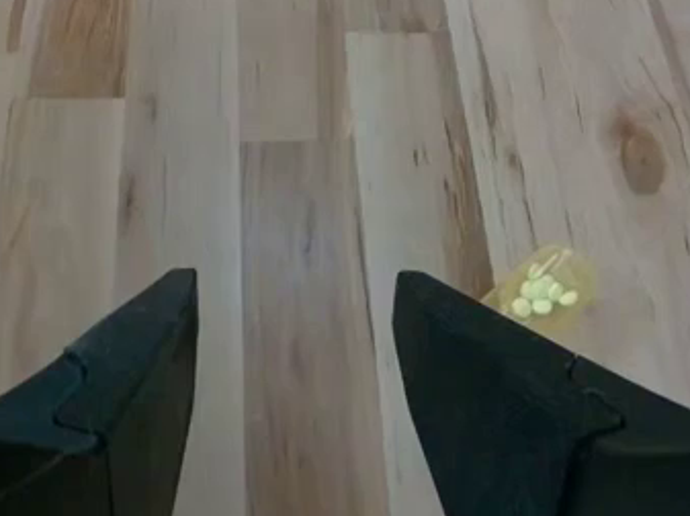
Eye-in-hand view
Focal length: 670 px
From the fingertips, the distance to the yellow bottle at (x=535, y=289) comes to 5.8 inches.
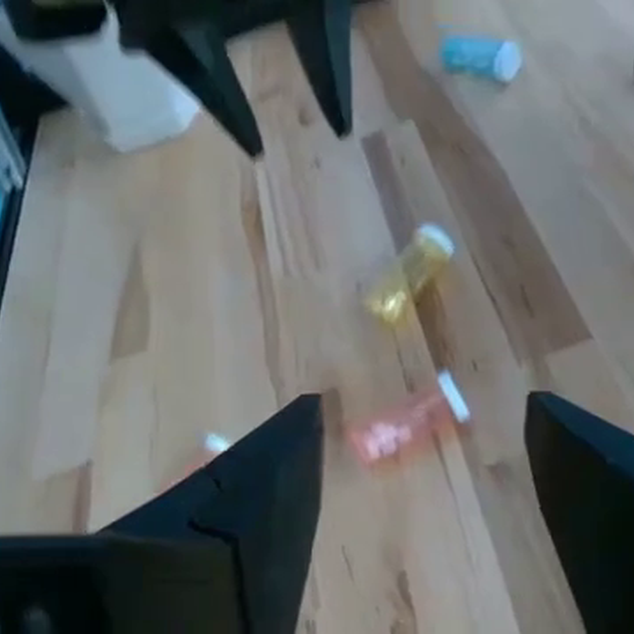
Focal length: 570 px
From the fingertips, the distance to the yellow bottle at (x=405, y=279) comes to 10.1 inches.
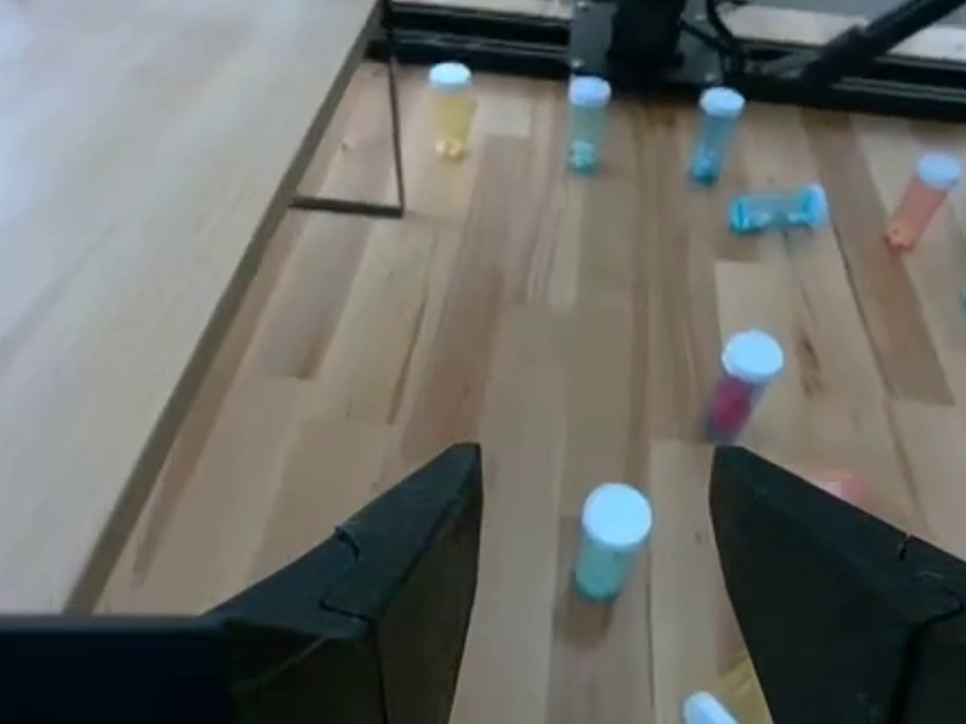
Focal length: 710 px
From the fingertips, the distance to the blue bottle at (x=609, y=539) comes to 6.5 inches.
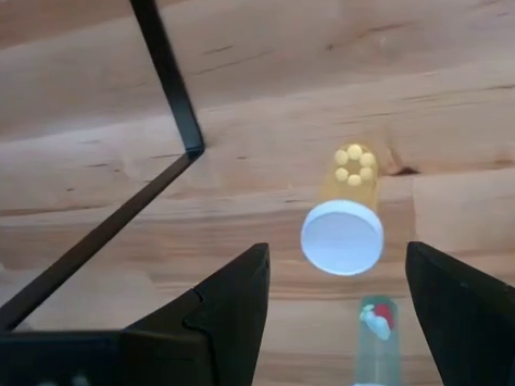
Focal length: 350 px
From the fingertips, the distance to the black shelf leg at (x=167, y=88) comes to 4.6 inches.
